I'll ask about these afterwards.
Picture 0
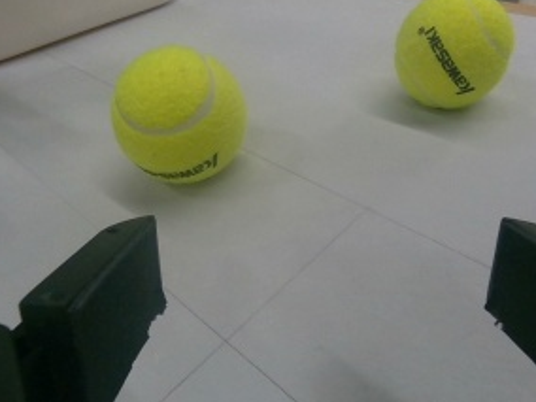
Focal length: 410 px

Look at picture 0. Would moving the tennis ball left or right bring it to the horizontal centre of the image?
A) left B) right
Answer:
B
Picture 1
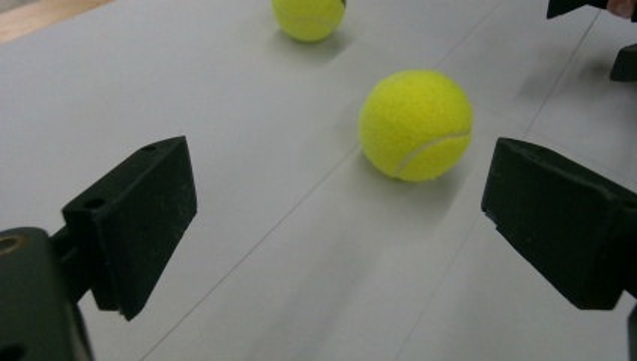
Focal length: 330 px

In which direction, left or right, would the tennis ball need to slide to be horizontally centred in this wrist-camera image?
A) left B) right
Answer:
A
